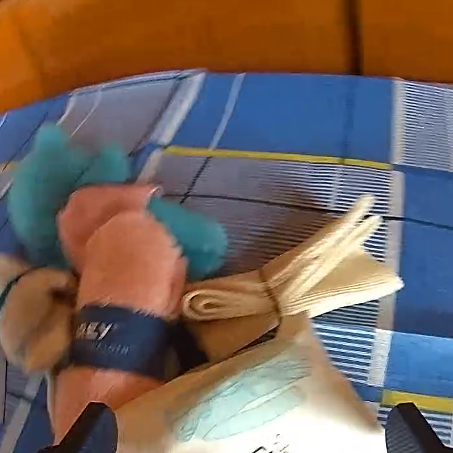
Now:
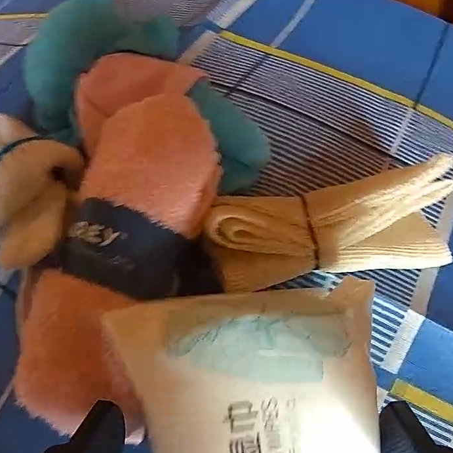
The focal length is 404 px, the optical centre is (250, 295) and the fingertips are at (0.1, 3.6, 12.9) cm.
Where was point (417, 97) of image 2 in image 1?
[342, 152]
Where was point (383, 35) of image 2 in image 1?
[301, 108]
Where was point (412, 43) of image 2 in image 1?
[327, 106]
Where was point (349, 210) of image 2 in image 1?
[296, 266]
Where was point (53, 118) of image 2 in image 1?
[44, 252]
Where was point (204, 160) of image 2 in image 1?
[169, 255]
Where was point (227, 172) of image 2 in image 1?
[191, 261]
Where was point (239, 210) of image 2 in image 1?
[205, 288]
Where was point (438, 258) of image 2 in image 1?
[389, 285]
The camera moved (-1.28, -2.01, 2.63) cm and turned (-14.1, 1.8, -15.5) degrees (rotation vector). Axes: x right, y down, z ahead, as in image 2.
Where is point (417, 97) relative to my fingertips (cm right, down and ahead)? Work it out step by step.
Match in image 1: (342, 152)
Lens distortion: too large to triangulate
Depth by eye ~ 20.4 cm
Right of the camera ~ 9.9 cm
Down from the camera ~ -11.7 cm
From the fingertips = (right, down, depth) - fingertips = (9.9, -11.7, 20.4) - (0.1, 3.6, 12.9) = (9.8, -15.3, 7.5) cm
Would closing now pinch that exact spot? no
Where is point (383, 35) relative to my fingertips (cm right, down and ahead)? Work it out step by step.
Match in image 1: (301, 108)
Lens distortion: too large to triangulate
Depth by eye ~ 21.7 cm
Right of the camera ~ 8.9 cm
Down from the camera ~ -17.2 cm
From the fingertips = (right, down, depth) - fingertips = (8.9, -17.2, 21.7) - (0.1, 3.6, 12.9) = (8.8, -20.8, 8.8) cm
Would closing now pinch that exact spot? no
